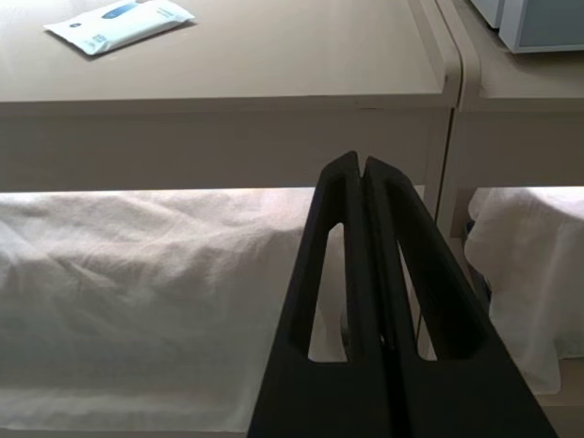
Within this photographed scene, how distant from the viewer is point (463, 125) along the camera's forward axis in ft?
1.757

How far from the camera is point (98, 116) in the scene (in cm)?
52.7

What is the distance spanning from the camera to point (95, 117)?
0.527 m

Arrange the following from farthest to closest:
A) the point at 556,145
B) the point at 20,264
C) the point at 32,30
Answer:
the point at 20,264 > the point at 32,30 > the point at 556,145

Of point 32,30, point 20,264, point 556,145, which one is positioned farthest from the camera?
point 20,264

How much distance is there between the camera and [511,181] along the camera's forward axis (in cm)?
57.6

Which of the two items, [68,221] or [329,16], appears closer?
[329,16]

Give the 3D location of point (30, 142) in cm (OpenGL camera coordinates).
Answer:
(-23.1, 6.8, -54.6)

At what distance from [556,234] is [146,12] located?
1.867ft

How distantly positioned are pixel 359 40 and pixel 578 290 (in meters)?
0.467

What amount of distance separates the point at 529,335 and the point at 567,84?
436 mm

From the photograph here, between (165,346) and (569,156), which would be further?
(165,346)

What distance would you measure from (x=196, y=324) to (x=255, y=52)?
408mm

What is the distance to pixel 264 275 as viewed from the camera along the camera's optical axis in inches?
31.81

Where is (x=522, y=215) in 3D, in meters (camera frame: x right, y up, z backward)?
(0.309, 0.006, -0.820)

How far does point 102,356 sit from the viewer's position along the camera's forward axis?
0.865 m

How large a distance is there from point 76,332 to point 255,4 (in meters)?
0.504

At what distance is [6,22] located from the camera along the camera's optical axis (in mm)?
647

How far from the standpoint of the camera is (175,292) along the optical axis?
0.825 meters

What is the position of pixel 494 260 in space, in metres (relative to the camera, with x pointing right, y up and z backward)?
(0.296, -0.060, -0.893)

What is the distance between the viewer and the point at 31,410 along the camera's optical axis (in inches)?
33.94

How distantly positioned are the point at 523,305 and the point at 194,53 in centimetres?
57.1

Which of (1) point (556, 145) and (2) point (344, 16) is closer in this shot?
(1) point (556, 145)
